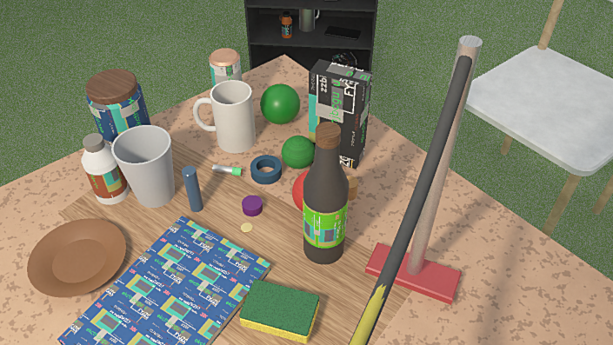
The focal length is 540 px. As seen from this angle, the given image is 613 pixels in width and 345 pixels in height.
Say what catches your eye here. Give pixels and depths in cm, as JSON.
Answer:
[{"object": "ball", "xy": [298, 152], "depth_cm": 87.8}, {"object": "mug", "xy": [230, 116], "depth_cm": 88.8}, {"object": "cup", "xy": [150, 174], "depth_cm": 79.2}, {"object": "bottle", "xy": [325, 198], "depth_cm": 68.1}]

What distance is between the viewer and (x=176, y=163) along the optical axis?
3.044ft

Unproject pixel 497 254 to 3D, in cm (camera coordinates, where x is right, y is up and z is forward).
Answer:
(27.7, -11.9, 79.5)

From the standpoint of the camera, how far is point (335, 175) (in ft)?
2.197

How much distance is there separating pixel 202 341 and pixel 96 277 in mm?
192

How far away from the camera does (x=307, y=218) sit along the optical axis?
2.380ft

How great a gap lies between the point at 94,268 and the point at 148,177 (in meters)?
0.154

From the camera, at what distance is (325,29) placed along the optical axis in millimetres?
2400

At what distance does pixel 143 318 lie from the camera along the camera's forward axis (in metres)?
0.700

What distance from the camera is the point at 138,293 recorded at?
0.727m

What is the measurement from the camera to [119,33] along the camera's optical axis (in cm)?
274.1

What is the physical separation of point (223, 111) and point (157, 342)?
38.3 centimetres

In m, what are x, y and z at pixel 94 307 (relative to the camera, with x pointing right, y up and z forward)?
(-0.286, -0.182, 0.711)

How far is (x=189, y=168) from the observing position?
801 millimetres

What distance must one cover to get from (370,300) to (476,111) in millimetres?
1244
